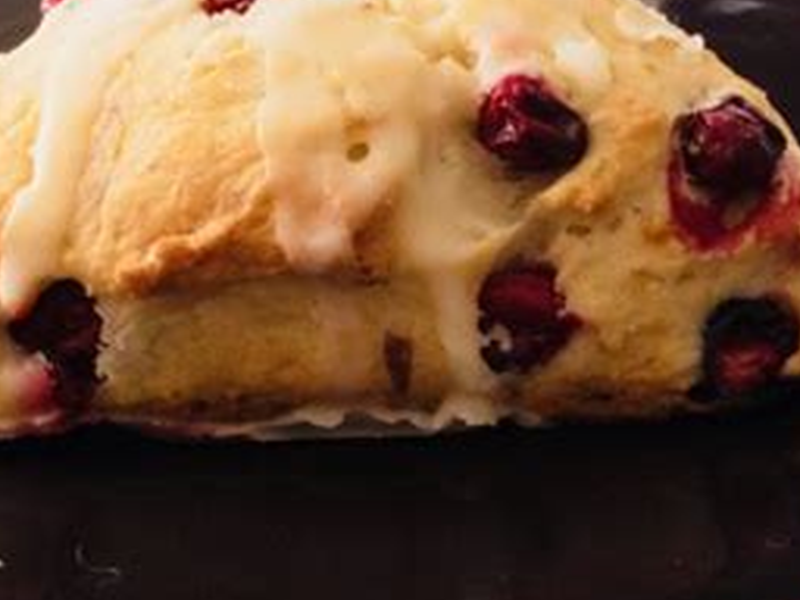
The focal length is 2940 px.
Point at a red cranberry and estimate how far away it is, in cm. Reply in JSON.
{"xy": [723, 170], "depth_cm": 31.4}
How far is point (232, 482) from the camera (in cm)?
29.2
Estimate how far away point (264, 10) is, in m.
0.32
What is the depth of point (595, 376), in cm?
30.4
